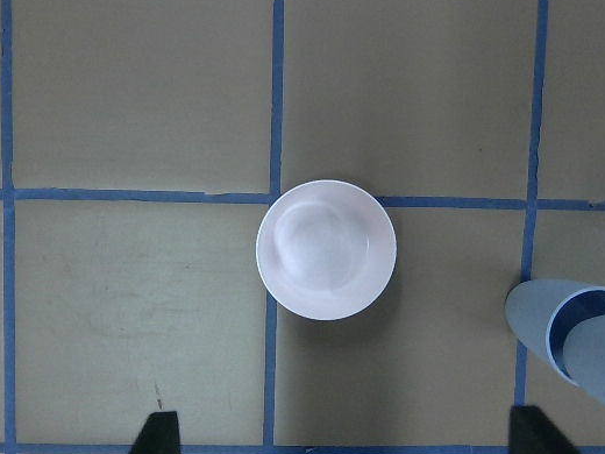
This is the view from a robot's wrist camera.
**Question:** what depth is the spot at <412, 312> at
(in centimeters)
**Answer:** around 50.5 centimeters

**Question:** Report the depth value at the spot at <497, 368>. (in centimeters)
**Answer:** around 51.2 centimeters

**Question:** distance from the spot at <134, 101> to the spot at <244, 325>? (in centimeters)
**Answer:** around 22.5 centimeters

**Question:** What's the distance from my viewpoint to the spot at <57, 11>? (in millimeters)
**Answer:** around 471 millimeters

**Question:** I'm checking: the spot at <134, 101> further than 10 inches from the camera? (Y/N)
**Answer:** Y

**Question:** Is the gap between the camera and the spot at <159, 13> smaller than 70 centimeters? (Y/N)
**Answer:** Y

